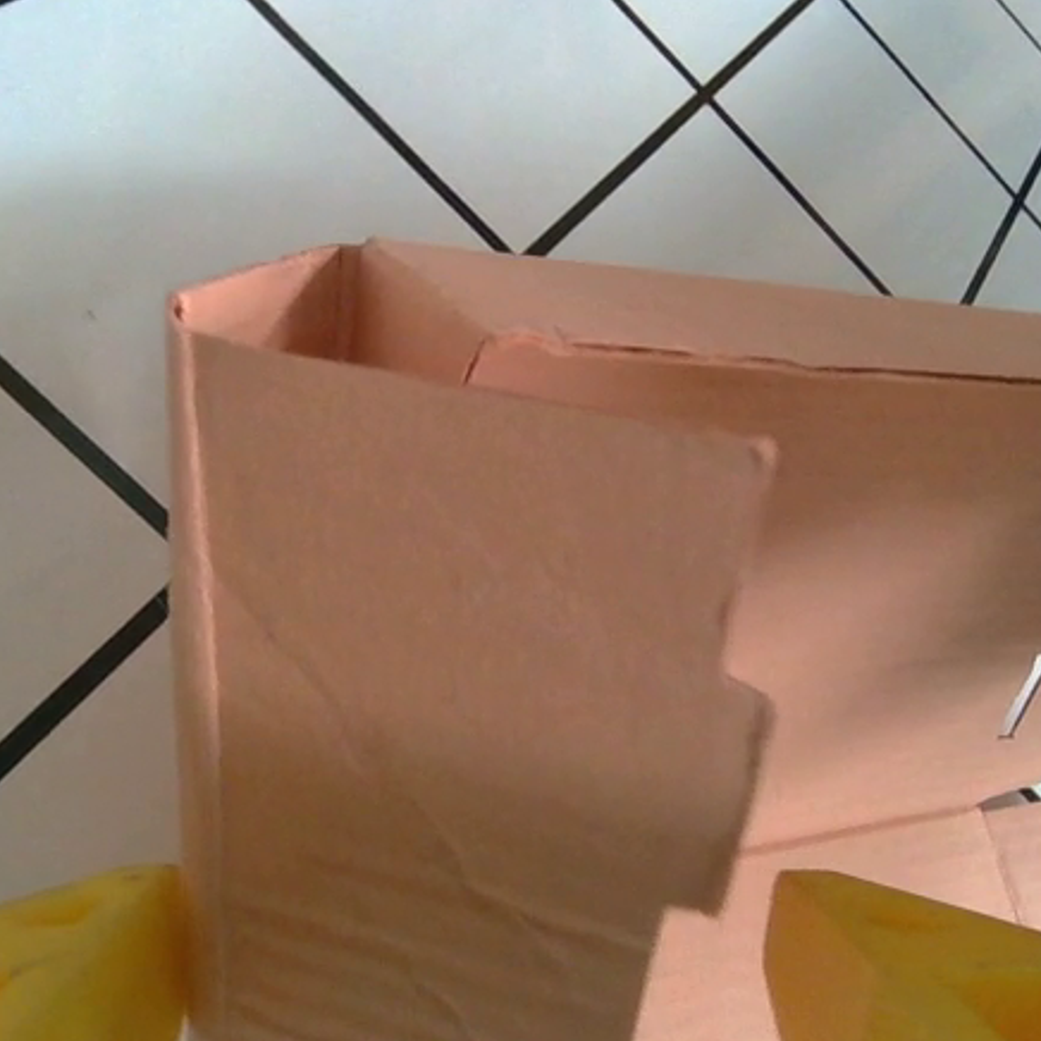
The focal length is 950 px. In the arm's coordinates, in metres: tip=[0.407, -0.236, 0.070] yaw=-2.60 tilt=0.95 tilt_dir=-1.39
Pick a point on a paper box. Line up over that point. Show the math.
Paper box: pixel (526, 519)
Spot straight below the gripper: (480, 915)
Offset right in the picture ≈ -0.017 m (measured parallel to the ground, though from here the point appears right of the landing spot)
Offset up in the picture ≈ 0.023 m
Picture right, in the arm's axes = (cos(yaw), sin(yaw)) = (cos(-2.60), sin(-2.60)) = (-0.857, -0.516)
Picture up, in the arm's axes = (-sin(yaw), cos(yaw)) = (0.516, -0.857)
Move = offset right * picture right + offset up * picture up = -0.017 * (-0.857, -0.516) + 0.023 * (0.516, -0.857) = (0.026, -0.011) m
Target = tip + move = (0.407, -0.236) + (0.026, -0.011) = (0.433, -0.247) m
Distance to move = sqrt(0.026^2 + (-0.011)^2) = 0.028 m
Lined up before moving (within 0.02 m)? 0.028 >= 0.02, so no
